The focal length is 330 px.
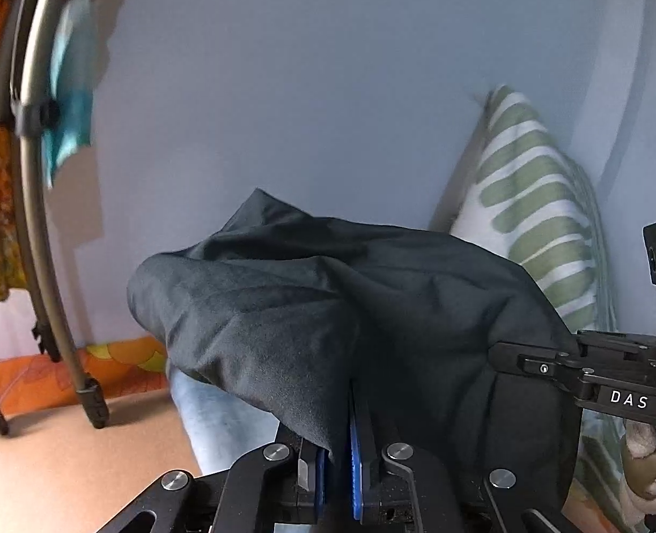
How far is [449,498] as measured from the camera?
0.175 ft

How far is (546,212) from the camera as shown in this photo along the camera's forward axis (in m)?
0.371

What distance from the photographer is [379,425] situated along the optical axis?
0.087m

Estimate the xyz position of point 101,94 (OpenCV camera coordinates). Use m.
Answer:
(-0.176, -0.140, 0.185)

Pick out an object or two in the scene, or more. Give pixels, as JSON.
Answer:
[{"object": "dark pants", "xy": [344, 289]}]

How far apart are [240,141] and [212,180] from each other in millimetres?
44

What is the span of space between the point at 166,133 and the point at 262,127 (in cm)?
8.9

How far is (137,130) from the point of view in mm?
220

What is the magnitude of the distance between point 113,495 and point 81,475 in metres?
0.033

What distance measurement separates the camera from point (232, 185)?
300mm

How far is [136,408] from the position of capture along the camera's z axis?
0.238 m

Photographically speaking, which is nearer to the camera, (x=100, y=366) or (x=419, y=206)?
(x=100, y=366)

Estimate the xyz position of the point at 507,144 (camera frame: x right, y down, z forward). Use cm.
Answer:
(25.8, -18.5, 40.5)

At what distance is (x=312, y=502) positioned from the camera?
0.062 metres

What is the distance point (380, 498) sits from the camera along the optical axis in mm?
60

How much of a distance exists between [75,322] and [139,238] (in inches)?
4.47

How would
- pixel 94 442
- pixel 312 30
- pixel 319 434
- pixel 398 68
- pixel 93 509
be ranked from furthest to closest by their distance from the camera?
pixel 398 68, pixel 312 30, pixel 94 442, pixel 93 509, pixel 319 434

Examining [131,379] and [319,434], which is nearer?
[319,434]
